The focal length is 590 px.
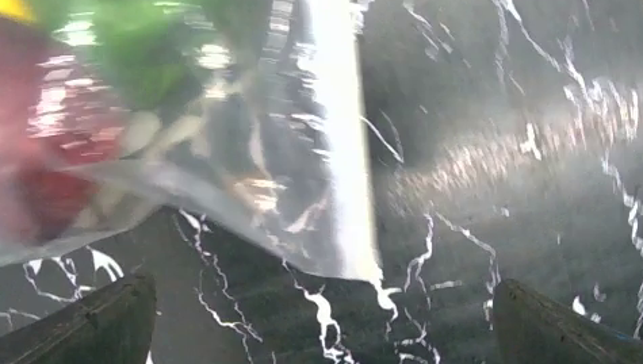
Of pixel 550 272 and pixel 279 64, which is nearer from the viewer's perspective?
pixel 279 64

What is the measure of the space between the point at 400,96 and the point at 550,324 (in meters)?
0.18

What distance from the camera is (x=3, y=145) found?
0.18 meters

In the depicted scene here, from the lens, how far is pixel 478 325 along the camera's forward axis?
304mm

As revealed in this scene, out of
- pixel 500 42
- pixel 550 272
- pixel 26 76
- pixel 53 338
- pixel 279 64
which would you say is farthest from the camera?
pixel 550 272

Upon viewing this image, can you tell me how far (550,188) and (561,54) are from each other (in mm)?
63

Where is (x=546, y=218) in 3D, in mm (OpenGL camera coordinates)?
(112, -18, -288)

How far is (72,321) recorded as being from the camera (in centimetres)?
10.7

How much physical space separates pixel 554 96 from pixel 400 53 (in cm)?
7.5

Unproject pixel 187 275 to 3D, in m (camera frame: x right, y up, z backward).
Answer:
(-0.071, -0.050, -0.309)

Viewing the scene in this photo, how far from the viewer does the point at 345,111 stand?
0.20 metres

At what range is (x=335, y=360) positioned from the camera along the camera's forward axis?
1.033ft

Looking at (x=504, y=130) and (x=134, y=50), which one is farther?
(x=504, y=130)

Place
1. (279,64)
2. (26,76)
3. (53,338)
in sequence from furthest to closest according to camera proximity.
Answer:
(279,64), (26,76), (53,338)

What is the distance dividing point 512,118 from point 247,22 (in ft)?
0.45

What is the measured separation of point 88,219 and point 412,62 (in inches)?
6.23

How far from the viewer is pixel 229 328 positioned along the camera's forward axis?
0.31 m

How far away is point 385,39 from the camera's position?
27.5cm

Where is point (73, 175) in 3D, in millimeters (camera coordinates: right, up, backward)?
(-80, 2, -191)

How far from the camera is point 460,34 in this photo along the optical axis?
0.27 m

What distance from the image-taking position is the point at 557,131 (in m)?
0.28

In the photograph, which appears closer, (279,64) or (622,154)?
(279,64)

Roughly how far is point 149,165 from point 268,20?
0.07 meters
